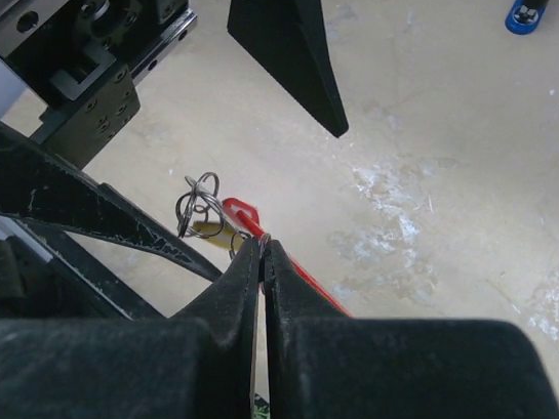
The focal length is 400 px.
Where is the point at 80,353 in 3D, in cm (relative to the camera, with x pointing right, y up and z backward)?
(-1.6, -1.2, -3.3)

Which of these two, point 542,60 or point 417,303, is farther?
point 542,60

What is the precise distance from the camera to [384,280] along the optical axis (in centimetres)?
44.1

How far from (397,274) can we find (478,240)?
0.10 m

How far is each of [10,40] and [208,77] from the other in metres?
0.48

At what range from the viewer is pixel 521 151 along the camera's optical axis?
456 mm

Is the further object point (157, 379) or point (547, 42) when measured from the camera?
point (547, 42)

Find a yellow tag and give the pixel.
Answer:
[207,225]

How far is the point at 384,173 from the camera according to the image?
47.4cm

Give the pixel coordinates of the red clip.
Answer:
(244, 212)

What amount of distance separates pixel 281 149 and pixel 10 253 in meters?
0.32

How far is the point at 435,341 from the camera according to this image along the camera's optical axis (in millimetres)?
34

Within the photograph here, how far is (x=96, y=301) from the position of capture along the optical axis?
0.49m

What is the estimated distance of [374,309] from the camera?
434 millimetres

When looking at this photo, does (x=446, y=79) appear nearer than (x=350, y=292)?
No

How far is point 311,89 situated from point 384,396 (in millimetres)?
168

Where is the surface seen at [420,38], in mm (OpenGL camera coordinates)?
(181, 221, -517)

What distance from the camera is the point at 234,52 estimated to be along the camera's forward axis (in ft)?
1.82

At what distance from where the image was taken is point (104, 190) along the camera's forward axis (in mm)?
128
